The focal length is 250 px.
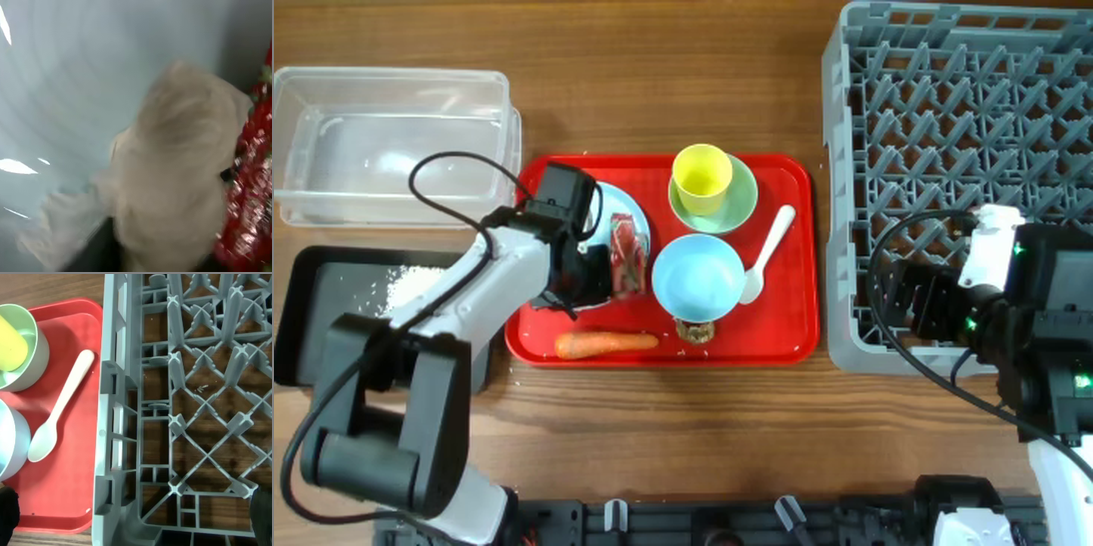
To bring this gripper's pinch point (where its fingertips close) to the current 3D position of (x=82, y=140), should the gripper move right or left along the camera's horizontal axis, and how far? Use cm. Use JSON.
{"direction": "left", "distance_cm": 2.4}

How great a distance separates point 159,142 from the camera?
0.079 meters

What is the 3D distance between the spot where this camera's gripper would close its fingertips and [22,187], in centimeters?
5.0

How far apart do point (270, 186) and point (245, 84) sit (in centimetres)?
3.7

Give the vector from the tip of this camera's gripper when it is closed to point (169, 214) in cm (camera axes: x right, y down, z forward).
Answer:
(0.6, -1.0, -2.2)

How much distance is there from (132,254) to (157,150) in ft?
0.103

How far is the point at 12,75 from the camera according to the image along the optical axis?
3.22 inches

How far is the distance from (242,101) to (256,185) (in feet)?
0.087

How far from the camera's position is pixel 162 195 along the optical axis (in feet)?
0.247

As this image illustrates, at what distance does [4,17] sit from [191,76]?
6.0 centimetres

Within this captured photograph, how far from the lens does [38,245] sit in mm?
95

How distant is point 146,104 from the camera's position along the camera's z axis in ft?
0.271

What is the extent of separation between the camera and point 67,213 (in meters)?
0.095

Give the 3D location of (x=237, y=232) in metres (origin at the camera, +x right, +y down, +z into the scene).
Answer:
(0.032, 0.030, 0.075)

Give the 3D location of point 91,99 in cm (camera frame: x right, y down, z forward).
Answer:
(-1.5, -1.3, 8.7)

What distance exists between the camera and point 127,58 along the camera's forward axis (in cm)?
8.3

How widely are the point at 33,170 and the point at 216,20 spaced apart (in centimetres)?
8.5

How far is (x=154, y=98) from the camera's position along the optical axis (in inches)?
3.22

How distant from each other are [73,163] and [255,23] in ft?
0.270

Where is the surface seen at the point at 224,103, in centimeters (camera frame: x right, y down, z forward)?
(2.8, -1.0, 7.6)

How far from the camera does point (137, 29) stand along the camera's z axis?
0.080 metres
